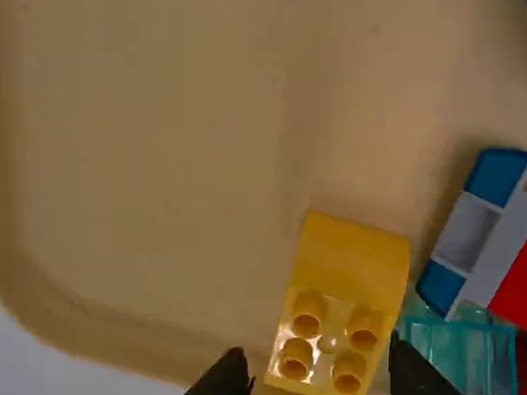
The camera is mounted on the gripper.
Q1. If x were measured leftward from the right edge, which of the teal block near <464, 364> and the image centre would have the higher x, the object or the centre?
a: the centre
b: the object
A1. a: the centre

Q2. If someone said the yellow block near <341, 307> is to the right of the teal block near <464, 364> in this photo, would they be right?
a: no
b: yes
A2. a: no

